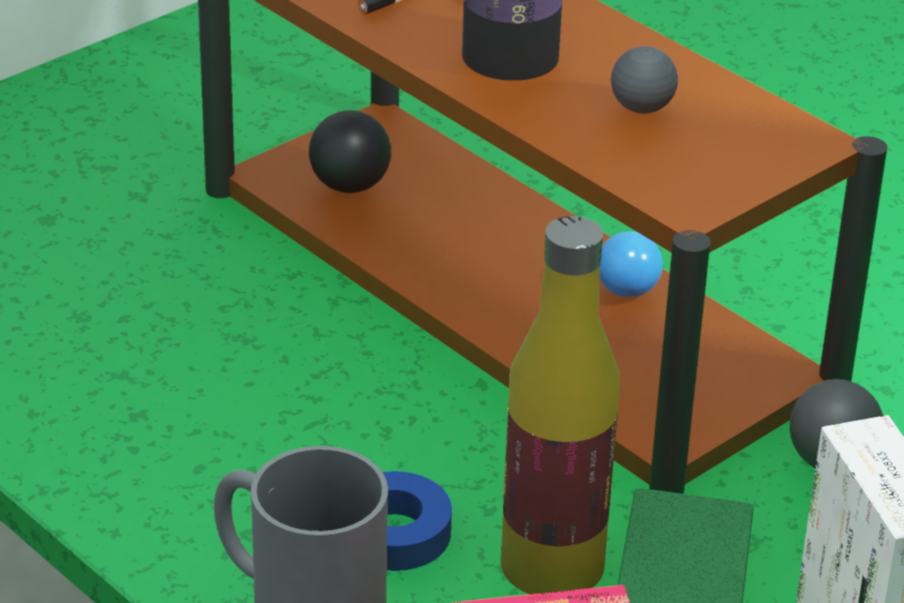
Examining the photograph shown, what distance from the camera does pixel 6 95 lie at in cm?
180.2

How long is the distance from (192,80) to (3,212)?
21.4 cm

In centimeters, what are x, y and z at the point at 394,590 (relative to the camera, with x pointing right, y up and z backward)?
(-3.3, -16.4, -138.0)

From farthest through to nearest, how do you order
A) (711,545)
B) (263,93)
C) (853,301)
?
1. (263,93)
2. (853,301)
3. (711,545)

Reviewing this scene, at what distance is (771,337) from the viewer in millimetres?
1557

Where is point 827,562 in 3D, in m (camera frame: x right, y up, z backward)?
(0.190, -0.132, -1.237)

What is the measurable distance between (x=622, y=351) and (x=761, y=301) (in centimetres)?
12.7

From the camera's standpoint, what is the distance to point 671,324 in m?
1.37

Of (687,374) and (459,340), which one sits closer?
(687,374)

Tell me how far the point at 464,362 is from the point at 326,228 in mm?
157

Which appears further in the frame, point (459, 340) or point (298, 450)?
point (459, 340)

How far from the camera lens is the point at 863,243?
1456mm

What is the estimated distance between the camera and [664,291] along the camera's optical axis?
159.5 centimetres

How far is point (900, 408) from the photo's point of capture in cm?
152.6

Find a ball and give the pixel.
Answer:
(349,151)

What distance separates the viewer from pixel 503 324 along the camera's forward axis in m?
1.56

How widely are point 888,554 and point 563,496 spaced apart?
0.23 meters

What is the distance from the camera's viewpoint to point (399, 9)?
154.4 cm
